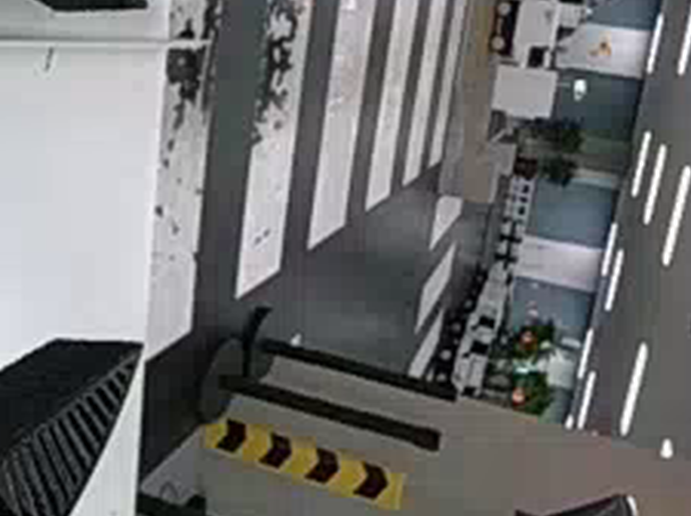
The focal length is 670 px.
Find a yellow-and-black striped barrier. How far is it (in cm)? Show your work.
Location: (327, 468)
Opposite edges: (206, 429), (401, 494)
Span in the image = sqrt((401 - 206)**2 + (494 - 429)**2) = 206 px
Real span ~ 78.7 cm
Depth = focal length * real span / span in the image = 670 * 78.7 / 206 = 256.0 cm
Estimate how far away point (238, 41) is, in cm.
223.7
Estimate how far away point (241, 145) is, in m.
2.404
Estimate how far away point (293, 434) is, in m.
2.601
